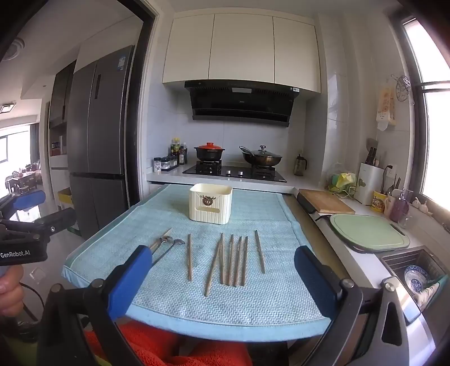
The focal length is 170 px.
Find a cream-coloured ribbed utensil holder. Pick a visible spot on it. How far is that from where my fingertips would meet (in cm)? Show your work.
Where the fingertips would meet: at (223, 242), depth ≈ 12.9 cm
Cream-coloured ribbed utensil holder: at (210, 201), depth ≈ 66.1 cm
Ahead = object depth − fingertip depth = 66.1 − 12.9 = 53.2 cm
Right of the fingertips ≈ -4.7 cm
Down from the fingertips ≈ -1.1 cm
Distance = √(ahead² + right² + down²) = √(53.2² + (-4.7)² + (-1.1)²) = 53.4 cm
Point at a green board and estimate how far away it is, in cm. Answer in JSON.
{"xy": [368, 234], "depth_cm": 46.3}
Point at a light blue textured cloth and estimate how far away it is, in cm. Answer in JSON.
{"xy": [274, 307], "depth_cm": 31.6}
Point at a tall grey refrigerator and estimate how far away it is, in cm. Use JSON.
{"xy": [96, 113], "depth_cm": 101.8}
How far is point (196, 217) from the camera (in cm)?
69.5
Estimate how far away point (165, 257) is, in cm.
47.0
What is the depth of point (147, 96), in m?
0.981
